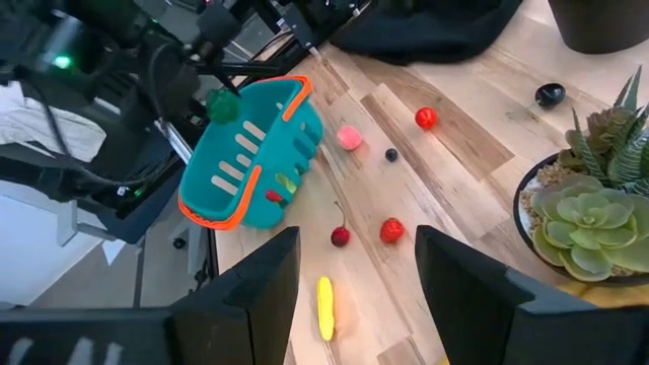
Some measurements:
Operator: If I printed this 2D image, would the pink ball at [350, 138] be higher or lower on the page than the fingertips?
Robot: Higher.
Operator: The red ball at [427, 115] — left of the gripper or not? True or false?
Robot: False.
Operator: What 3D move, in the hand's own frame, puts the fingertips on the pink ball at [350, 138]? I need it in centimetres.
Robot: right by 1.5; down by 4.4; forward by 34.3
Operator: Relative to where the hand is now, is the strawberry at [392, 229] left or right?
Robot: right
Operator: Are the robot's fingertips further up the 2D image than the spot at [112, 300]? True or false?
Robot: True.
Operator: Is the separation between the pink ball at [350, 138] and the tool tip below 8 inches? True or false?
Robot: False.
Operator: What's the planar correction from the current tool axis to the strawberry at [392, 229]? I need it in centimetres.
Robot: right by 5.4; down by 11.2
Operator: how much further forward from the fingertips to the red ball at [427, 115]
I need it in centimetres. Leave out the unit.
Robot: 30.0
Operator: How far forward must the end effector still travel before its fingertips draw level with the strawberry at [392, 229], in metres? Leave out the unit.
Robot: 0.212
